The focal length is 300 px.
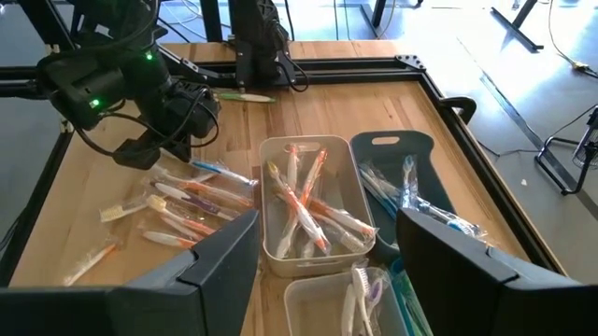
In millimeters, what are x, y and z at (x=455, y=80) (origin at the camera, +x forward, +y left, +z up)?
(2221, -1112, 642)

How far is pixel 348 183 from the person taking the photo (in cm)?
45.9

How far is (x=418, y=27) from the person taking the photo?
2670 millimetres

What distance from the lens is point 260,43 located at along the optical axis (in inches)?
23.67

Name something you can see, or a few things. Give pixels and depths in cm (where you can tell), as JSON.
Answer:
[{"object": "clear bin", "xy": [271, 247]}, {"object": "teal bin", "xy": [410, 148], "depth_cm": 50.4}]

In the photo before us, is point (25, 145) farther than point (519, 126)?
No

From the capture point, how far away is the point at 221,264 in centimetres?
6.7

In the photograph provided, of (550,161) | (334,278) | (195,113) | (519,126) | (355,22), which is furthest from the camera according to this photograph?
(355,22)

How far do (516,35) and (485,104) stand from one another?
1.195 meters

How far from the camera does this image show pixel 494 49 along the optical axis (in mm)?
2532

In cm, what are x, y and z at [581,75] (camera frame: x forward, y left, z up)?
(236.8, -218.9, 73.1)

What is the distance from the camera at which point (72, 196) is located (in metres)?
0.460

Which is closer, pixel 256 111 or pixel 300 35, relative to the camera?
pixel 256 111

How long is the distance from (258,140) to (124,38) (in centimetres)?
28.2

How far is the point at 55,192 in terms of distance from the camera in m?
0.462

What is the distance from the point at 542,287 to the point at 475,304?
0.015 m

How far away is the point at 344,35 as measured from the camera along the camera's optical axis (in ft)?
7.908

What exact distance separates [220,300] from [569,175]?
7.202 feet
